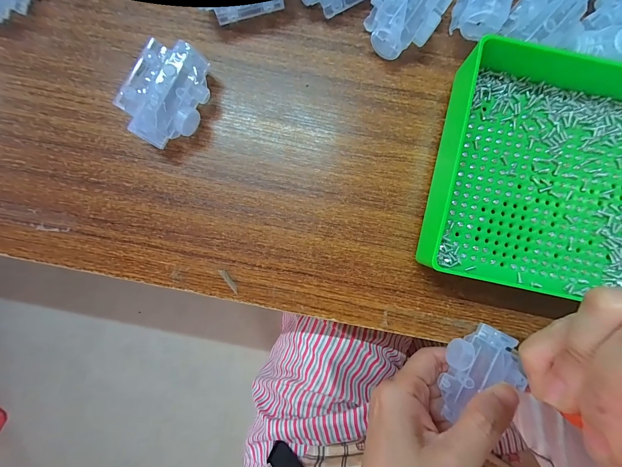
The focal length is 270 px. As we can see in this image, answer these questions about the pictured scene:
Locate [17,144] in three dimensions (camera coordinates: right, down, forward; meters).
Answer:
(-0.220, -0.067, 0.203)

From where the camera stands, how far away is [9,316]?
79.0 cm

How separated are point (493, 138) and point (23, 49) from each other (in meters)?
0.35

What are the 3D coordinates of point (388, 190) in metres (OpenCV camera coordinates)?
(0.059, -0.032, 0.205)

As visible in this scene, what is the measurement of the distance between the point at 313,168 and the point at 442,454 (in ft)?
0.65

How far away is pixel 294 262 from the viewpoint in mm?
204

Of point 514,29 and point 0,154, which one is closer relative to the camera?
point 514,29

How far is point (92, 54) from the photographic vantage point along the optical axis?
20.5 cm

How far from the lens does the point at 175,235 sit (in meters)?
0.20

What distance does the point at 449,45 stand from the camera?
20.5cm

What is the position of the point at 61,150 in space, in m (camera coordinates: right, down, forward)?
(-0.187, -0.062, 0.203)

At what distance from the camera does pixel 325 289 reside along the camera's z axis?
8.04 inches

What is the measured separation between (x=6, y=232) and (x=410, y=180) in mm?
304

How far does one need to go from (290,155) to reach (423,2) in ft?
0.43

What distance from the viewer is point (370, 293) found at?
0.670 feet

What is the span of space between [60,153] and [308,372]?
29.0 cm

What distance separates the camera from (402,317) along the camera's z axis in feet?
0.67

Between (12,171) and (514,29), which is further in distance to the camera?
(12,171)

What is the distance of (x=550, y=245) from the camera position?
19.0 cm

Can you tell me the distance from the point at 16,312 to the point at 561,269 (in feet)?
4.03
